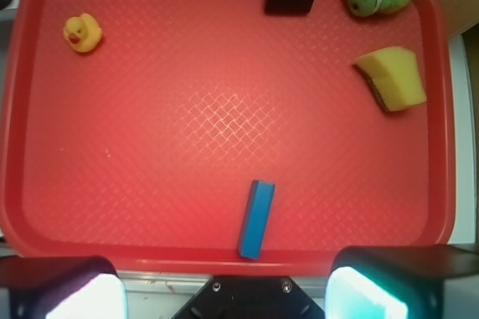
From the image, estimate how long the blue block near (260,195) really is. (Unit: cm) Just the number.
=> 6.2
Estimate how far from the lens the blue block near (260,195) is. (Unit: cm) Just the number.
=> 22.4
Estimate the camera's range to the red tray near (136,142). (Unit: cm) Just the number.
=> 25.0
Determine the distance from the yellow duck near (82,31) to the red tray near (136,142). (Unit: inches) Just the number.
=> 4.3
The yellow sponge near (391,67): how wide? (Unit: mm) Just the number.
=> 39
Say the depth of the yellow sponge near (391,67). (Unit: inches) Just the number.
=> 8.8
